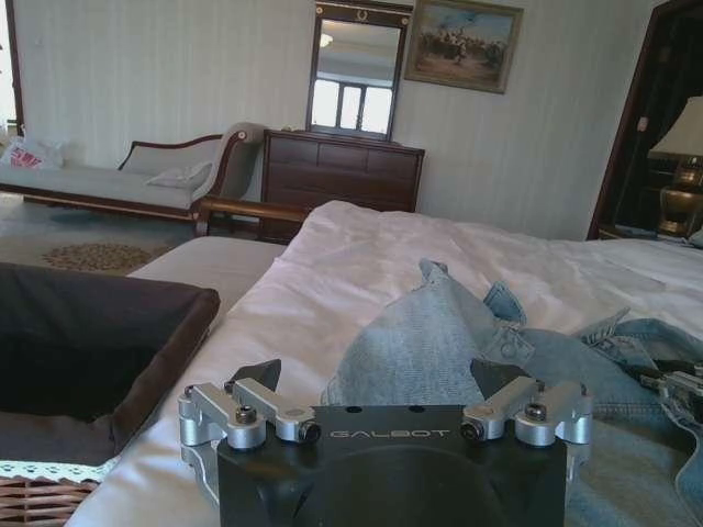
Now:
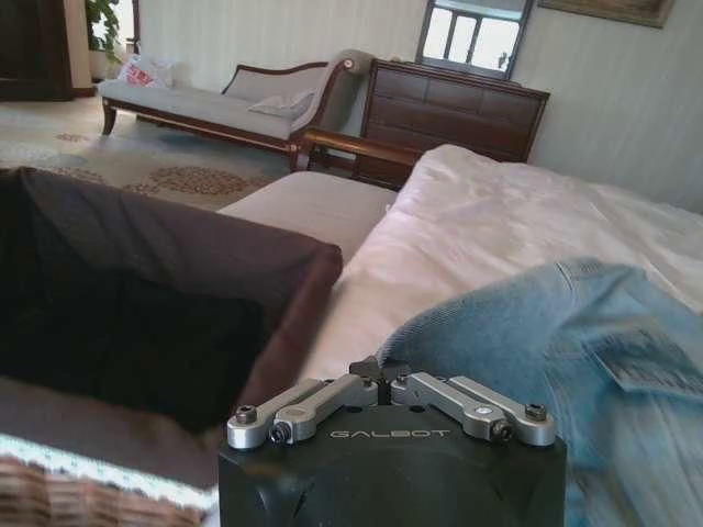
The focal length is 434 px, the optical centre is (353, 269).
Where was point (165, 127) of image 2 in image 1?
[57, 207]
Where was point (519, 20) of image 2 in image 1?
[391, 88]
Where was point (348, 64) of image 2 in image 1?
[242, 135]
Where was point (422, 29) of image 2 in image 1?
[308, 100]
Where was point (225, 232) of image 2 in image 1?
[116, 290]
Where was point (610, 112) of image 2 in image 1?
[477, 162]
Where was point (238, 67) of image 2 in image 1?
[134, 143]
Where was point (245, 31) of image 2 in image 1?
[138, 110]
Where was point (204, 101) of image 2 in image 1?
[100, 178]
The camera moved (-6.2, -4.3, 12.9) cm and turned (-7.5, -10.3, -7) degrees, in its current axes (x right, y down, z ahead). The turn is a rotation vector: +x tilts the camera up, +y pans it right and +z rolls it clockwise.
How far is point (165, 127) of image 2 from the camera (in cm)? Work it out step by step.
Match in image 1: (57, 207)
Lens distortion: small
With the camera's turn undone = (57, 207) rotated by (7.5, 10.3, 7) degrees = (165, 127)
Shift in x = 165 - 165 = 0 px, too small to triangulate
Depth by eye ≈ 379.1 cm
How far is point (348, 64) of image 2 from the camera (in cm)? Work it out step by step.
Match in image 1: (242, 135)
Lens distortion: small
With the camera's turn undone = (242, 135) rotated by (7.5, 10.3, 7) degrees = (340, 66)
Shift in x = 340 - 348 = -8 px, too small to triangulate
Depth by eye ≈ 267.1 cm
